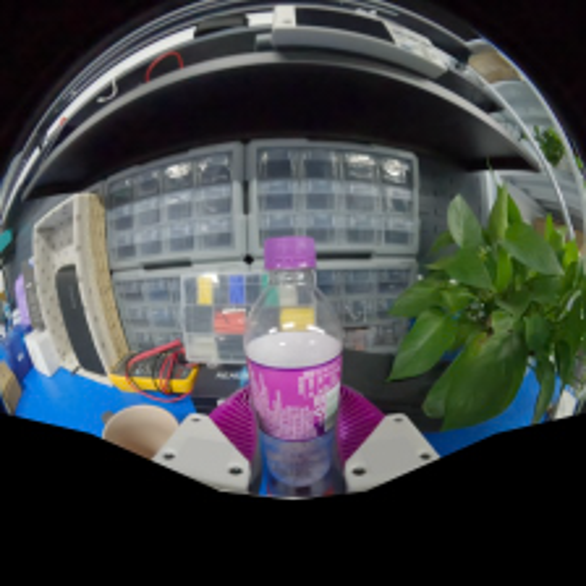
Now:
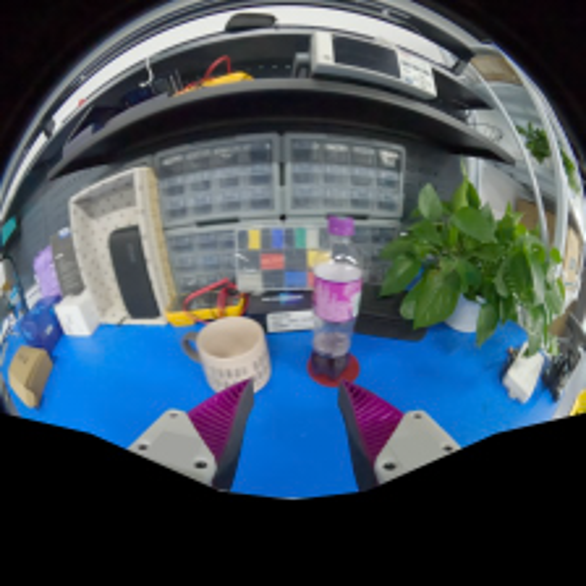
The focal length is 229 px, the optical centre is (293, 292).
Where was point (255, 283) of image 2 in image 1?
[208, 352]
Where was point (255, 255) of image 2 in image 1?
[206, 313]
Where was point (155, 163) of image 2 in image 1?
[105, 189]
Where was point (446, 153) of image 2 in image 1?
[460, 170]
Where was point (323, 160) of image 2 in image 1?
[303, 176]
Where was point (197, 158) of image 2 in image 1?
[145, 181]
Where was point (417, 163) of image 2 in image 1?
[429, 184]
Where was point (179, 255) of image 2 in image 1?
[129, 304]
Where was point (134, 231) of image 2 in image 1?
[73, 271]
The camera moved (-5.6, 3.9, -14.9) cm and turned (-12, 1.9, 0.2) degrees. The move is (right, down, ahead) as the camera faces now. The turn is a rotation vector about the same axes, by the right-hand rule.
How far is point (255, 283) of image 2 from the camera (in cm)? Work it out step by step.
Same point in image 1: (208, 352)
Lens distortion: too large to triangulate
Depth ~ 46.4 cm
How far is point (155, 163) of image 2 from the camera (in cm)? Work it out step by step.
Same point in image 1: (105, 189)
Lens distortion: too large to triangulate
Depth ~ 36.9 cm
